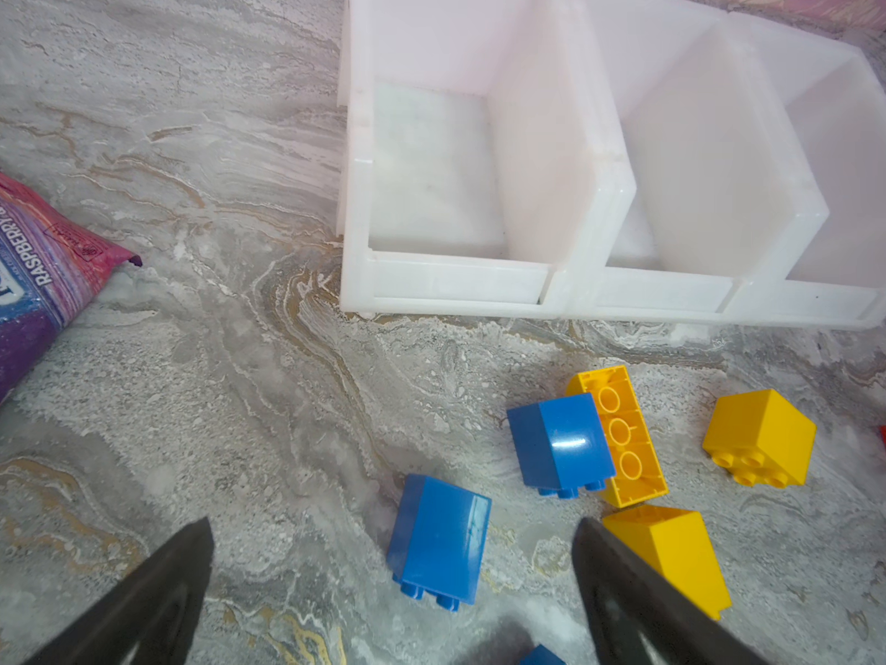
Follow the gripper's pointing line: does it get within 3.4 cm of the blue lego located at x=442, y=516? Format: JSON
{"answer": false}
